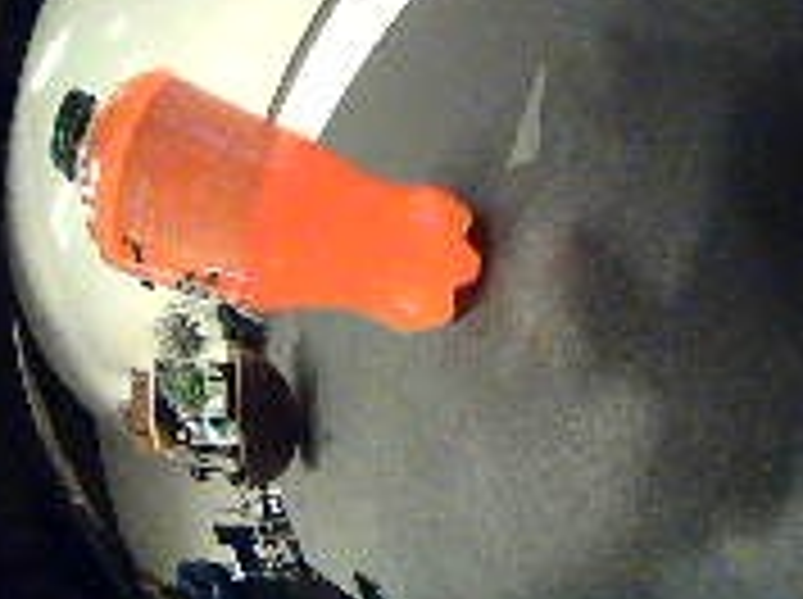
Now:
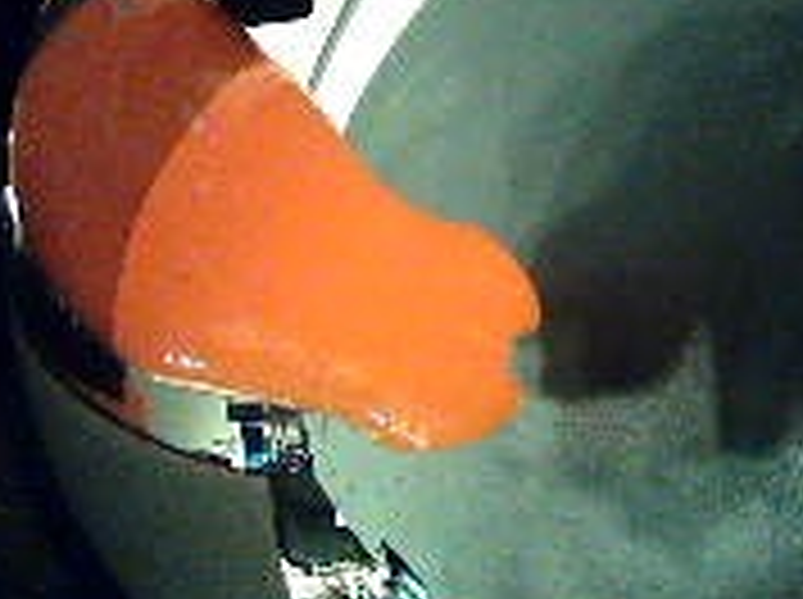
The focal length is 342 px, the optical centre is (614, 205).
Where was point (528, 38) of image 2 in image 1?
[387, 156]
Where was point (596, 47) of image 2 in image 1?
[416, 163]
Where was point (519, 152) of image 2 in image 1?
hidden
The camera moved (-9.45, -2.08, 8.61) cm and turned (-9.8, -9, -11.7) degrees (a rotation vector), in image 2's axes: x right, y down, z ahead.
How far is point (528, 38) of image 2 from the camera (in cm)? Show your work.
In image 1: (387, 156)
Lens distortion: too large to triangulate
Depth by eye: about 22.5 cm
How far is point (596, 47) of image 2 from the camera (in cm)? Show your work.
In image 1: (416, 163)
Lens distortion: too large to triangulate
Depth by eye: about 17.4 cm
